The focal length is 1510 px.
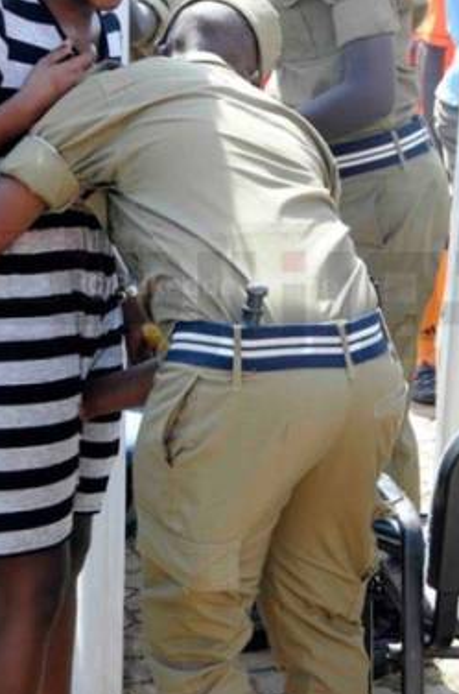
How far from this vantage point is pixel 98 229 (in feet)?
7.77

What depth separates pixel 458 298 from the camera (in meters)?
3.60

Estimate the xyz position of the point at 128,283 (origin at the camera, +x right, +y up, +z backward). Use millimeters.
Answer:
(-169, 106, -2513)

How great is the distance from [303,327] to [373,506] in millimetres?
361

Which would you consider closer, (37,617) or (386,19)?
(37,617)

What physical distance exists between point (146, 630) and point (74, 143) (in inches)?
30.0

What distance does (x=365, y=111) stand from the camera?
331 cm

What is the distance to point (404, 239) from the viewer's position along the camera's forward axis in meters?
3.56

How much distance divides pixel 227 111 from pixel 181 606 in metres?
0.74

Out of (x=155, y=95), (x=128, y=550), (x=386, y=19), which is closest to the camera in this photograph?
(x=155, y=95)

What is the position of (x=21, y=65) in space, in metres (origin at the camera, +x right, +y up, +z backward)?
(-0.31, 0.42, -2.26)

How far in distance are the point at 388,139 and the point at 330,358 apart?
1.41 m

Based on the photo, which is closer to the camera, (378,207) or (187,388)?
(187,388)

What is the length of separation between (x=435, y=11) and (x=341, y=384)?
400 cm

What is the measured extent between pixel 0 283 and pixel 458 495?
2.52 feet

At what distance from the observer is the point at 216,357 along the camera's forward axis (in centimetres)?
215

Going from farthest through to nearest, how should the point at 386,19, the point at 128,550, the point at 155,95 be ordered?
the point at 128,550 → the point at 386,19 → the point at 155,95

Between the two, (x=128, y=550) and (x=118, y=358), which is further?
(x=128, y=550)

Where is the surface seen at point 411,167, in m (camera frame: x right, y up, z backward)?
(0.43, 0.42, -3.53)

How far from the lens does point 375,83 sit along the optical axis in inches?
130

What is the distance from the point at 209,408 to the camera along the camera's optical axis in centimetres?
216

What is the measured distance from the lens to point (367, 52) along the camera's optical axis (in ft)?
10.8

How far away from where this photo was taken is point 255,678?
3.43m
